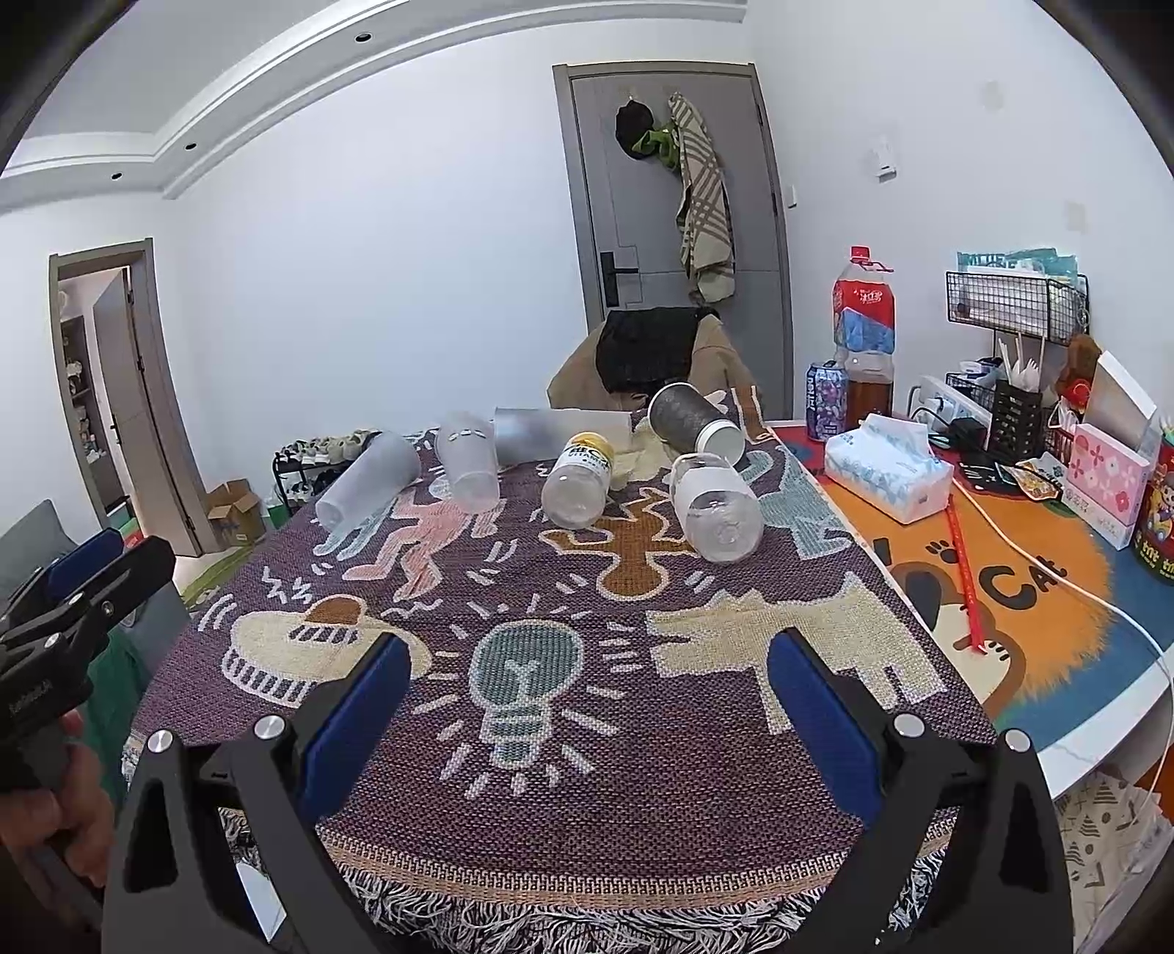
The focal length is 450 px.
Q: In an upside-down mirrored copy of this picture, flipped only top to bottom, which half holds the tissue box seen at <886, 461>: right or left?
A: Right
Q: If I poke the tissue box seen at <886, 461> on its right side, will it slide toward the centre of the photo?
A: Yes
